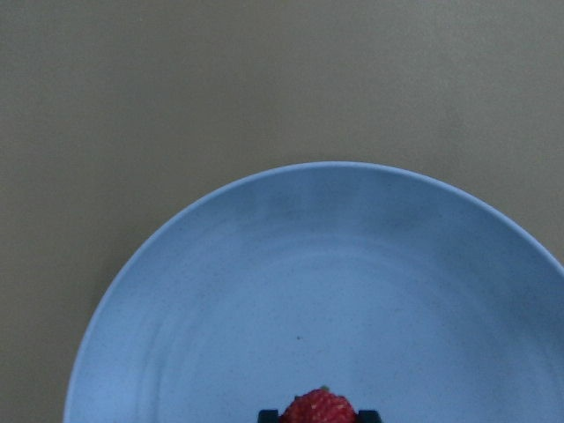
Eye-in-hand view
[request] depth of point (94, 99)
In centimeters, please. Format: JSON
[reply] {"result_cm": 22.8}
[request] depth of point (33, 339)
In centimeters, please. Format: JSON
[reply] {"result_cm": 20.8}
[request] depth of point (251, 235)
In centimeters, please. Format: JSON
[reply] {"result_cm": 18.8}
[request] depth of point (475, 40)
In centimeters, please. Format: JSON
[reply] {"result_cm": 20.9}
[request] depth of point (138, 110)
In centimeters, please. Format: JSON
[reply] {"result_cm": 22.4}
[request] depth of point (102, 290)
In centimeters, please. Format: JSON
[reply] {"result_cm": 20.9}
